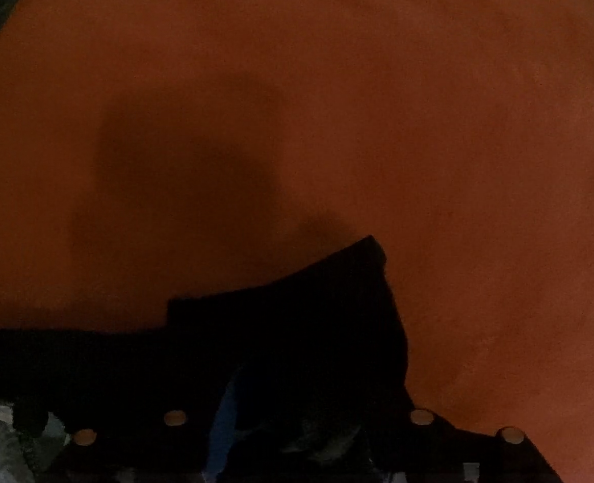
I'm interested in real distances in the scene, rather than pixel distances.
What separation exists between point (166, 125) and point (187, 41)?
50 mm

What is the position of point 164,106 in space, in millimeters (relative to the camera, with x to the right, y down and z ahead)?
(-60, -63, 125)

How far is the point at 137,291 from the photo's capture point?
11.8cm

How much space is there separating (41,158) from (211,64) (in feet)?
0.337

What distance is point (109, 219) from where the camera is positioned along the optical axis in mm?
120

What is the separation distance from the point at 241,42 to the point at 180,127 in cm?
5.2

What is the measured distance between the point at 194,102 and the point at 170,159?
0.029m

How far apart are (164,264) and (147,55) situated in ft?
0.359

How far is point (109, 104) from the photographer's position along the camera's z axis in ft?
0.410

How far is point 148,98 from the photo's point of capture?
12.6 centimetres

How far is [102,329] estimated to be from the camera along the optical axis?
0.114 meters

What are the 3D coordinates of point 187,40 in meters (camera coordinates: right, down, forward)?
(-0.054, -0.103, 0.128)

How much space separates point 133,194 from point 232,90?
63mm

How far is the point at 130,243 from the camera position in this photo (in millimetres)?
119

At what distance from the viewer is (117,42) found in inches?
5.16

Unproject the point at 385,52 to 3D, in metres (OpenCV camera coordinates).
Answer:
(0.043, -0.095, 0.131)

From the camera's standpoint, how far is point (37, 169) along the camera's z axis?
0.401 ft

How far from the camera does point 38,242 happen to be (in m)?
0.117
